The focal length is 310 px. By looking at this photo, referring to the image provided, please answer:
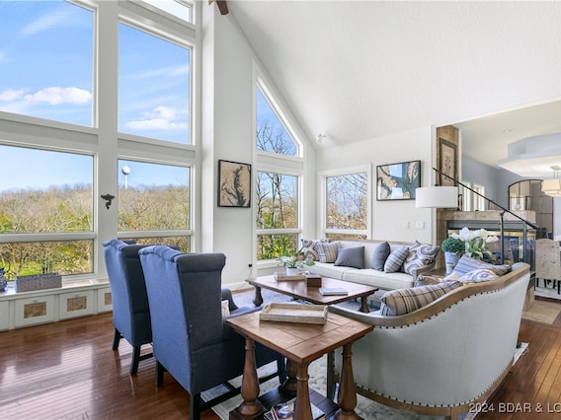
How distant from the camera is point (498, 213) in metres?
4.45

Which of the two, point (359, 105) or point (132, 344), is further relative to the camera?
point (359, 105)

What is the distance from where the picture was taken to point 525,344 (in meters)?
2.90

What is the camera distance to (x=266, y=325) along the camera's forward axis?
1703mm

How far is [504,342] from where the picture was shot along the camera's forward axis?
6.12 ft

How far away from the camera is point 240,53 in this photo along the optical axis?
5444 mm

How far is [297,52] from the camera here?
511cm

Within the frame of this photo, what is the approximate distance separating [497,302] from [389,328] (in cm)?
62

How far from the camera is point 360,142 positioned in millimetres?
5835

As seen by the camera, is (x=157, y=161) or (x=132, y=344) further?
(x=157, y=161)

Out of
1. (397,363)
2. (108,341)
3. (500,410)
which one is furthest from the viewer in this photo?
(108,341)

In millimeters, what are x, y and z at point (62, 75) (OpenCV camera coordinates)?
(-2866, -1779, 4226)

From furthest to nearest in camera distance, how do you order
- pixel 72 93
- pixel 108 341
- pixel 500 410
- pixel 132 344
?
pixel 72 93 > pixel 108 341 > pixel 132 344 > pixel 500 410

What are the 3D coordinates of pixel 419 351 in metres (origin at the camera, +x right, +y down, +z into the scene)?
(0.71, 0.73, 1.56)

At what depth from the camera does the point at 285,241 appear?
625 cm

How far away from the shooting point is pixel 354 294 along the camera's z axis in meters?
3.14

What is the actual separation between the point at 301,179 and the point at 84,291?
416 cm

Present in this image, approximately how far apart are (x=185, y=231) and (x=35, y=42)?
10.2 feet

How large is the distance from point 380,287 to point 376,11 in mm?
3556

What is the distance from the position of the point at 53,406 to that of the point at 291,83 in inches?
211

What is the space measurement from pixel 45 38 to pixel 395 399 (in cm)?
549

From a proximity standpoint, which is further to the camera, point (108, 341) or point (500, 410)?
point (108, 341)

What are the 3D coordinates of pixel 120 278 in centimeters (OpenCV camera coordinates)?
(-129, 55, 257)
